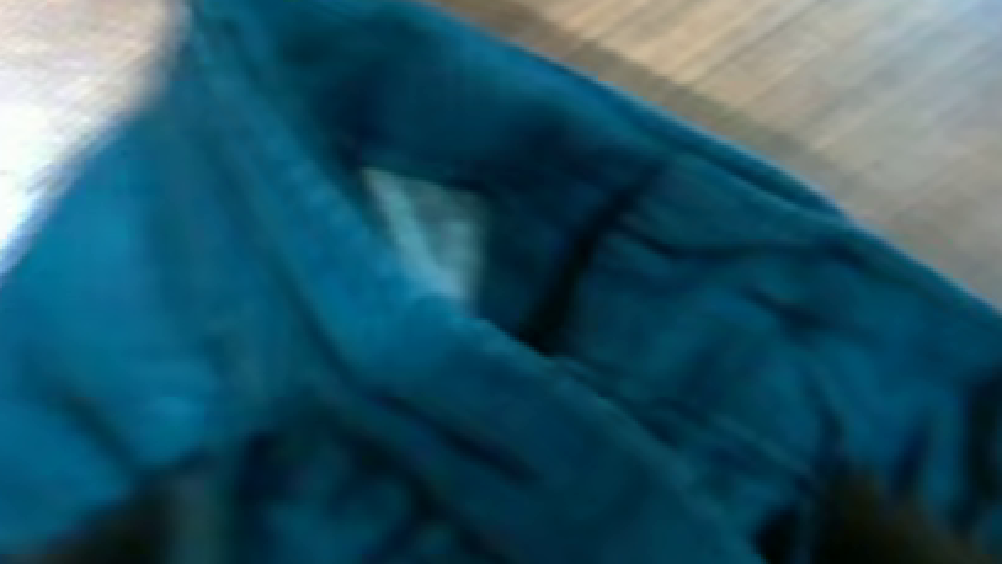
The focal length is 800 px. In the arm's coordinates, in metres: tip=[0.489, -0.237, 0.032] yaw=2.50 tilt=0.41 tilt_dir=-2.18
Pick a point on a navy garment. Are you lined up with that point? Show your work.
Navy garment: at (528, 447)
Going straight down, the gripper lands at: (516, 422)
Gap right in the picture ≈ 0.002 m
Gap up in the picture ≈ -0.005 m
Picture right, in the arm's axes = (cos(yaw), sin(yaw)) = (cos(2.50), sin(2.50)) = (-0.801, 0.598)
Picture up, in the arm's axes = (-sin(yaw), cos(yaw)) = (-0.598, -0.801)
Move = gap right × picture right + gap up × picture up = 0.002 × (-0.801, 0.598) + (-0.005) × (-0.598, -0.801) = (0.001, 0.005) m
New position = tip + move = (0.489, -0.237) + (0.001, 0.005) = (0.490, -0.232) m
Distance to move = √(0.001² + 0.005²) = 0.005 m
Lined up (within 0.02 m)? 0.005 < 0.02, so yes
